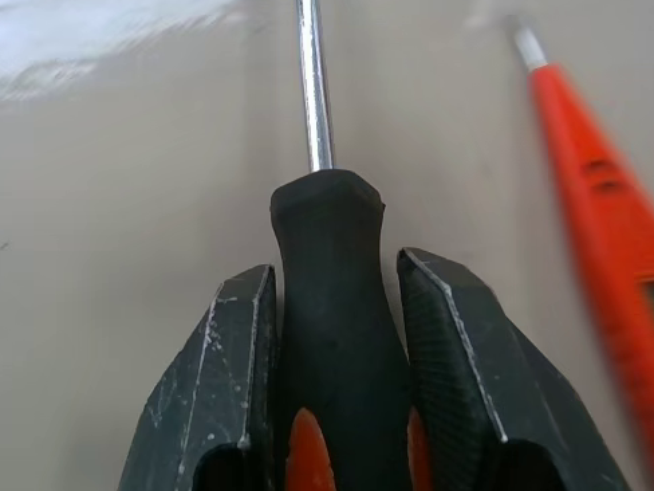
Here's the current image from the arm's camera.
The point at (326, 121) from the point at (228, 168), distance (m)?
0.024
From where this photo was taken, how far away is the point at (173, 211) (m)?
0.112
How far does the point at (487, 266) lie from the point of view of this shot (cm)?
10.6
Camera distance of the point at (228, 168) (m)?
0.116
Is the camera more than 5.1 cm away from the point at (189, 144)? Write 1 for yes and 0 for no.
1
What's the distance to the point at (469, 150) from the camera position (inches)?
4.5
